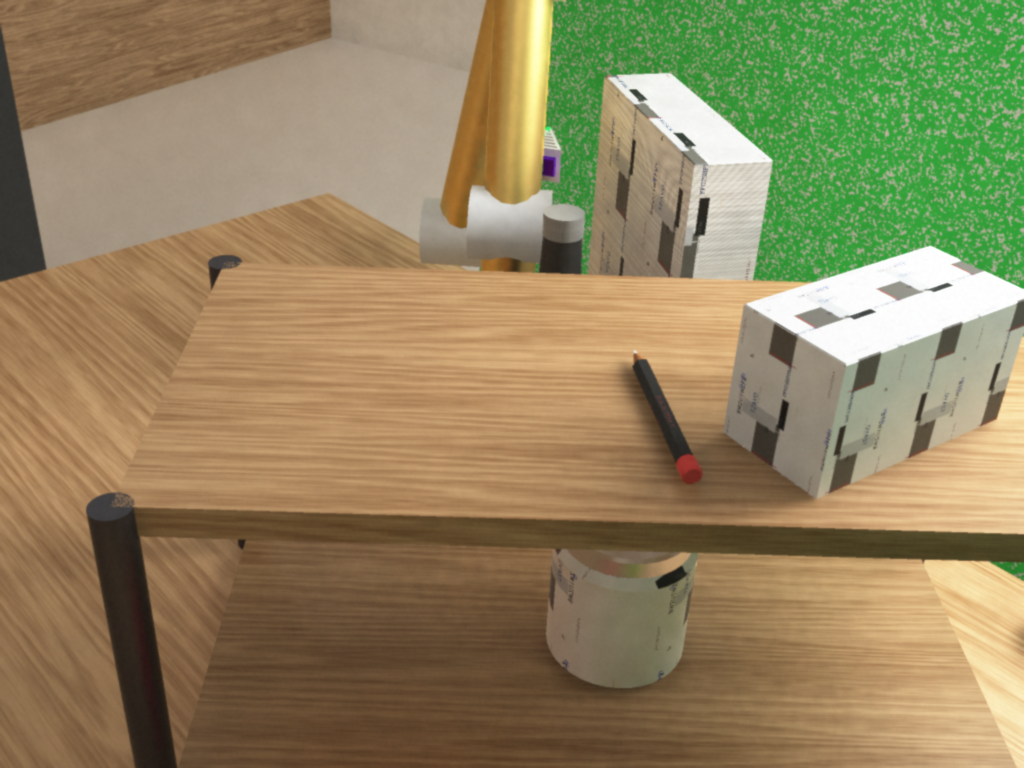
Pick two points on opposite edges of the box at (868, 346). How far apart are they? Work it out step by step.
Real span ≈ 9.8 cm
Endpoints: (846, 273), (904, 459)
Apparent span = √((904 − 846)² + (459 − 273)²) = 195 px
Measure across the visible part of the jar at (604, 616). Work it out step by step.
Real span ≈ 8.6 cm
Endpoints: (548, 612), (686, 622)
Apparent span = √((686 − 548)² + (622 − 612)²) = 138 px
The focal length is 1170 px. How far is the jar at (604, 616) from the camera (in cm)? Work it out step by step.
Distance from the camera = focal length × real span / apparent span = 1170 × 8.6 / 138 = 72.9 cm
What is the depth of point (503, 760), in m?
0.69
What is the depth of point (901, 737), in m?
0.71
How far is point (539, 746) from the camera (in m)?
0.70
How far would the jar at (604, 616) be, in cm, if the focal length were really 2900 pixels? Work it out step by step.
Distance from the camera = focal length × real span / apparent span = 2900 × 8.6 / 138 = 180.7 cm
